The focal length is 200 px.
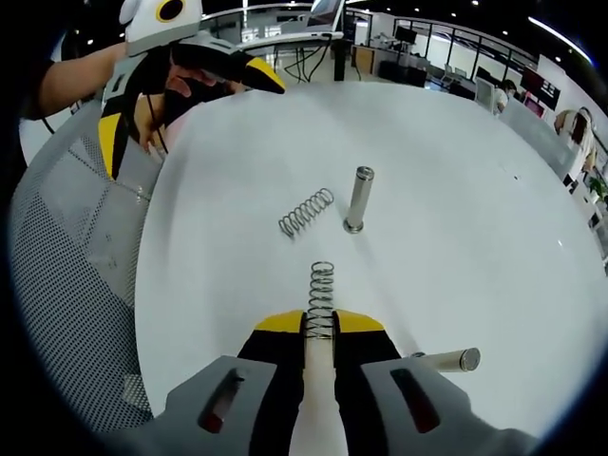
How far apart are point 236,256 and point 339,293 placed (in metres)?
0.082

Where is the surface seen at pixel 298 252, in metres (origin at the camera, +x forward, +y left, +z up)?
(0.149, 0.010, -0.020)

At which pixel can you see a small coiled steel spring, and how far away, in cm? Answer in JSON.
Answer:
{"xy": [321, 294], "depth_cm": 12.9}

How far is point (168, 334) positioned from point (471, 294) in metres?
0.239

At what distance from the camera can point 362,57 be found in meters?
3.396

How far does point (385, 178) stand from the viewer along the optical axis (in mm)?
201

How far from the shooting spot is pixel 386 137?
0.846 ft

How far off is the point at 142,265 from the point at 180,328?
78 millimetres

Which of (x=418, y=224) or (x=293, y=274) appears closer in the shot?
(x=293, y=274)

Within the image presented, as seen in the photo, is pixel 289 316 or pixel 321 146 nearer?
pixel 289 316

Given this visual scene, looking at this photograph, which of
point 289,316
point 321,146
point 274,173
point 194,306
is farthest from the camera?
point 321,146

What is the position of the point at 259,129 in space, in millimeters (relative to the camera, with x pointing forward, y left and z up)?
(270, 78, 142)

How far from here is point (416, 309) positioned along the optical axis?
0.119 m

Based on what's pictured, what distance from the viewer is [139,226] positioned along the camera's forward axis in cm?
17.4

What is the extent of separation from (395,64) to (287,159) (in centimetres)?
502.4

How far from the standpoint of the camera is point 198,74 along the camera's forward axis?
0.155 m

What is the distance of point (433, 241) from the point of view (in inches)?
6.00

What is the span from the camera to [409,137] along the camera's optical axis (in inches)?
10.40
